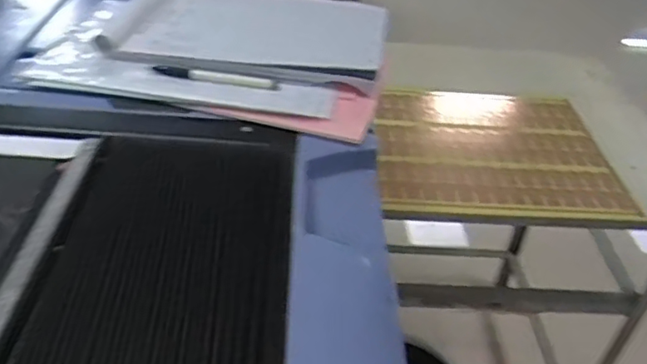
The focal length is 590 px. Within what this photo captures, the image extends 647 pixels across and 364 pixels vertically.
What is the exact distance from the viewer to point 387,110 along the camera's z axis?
101.4 cm

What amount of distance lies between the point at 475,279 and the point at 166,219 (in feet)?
4.396

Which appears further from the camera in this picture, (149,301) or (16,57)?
(16,57)

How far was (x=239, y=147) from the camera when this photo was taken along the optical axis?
0.536 metres

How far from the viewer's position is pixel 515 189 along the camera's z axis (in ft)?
2.884

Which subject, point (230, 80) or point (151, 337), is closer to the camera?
point (151, 337)

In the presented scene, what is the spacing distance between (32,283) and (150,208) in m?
0.100

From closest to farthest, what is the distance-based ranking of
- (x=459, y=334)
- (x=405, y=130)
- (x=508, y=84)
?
(x=405, y=130) → (x=508, y=84) → (x=459, y=334)

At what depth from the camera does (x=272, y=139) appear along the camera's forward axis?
549 mm

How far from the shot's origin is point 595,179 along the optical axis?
91.1 centimetres

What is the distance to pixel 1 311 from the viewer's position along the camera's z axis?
14.80 inches

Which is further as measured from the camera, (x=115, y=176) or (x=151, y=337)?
(x=115, y=176)

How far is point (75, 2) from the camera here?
0.741m

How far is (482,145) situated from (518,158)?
0.222ft

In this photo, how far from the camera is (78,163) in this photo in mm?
501

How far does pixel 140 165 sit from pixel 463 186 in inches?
20.01

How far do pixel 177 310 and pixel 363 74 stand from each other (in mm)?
333

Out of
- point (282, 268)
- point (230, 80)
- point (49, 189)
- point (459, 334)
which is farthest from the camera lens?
point (459, 334)

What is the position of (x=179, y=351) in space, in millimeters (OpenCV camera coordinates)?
(-89, 105, 366)

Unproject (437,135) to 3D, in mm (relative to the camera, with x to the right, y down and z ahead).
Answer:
(194, -80, 1012)

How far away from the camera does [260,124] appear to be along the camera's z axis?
561 millimetres

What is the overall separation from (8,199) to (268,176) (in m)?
0.205

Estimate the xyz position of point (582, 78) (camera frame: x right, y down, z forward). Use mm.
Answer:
(496, -198, 1132)
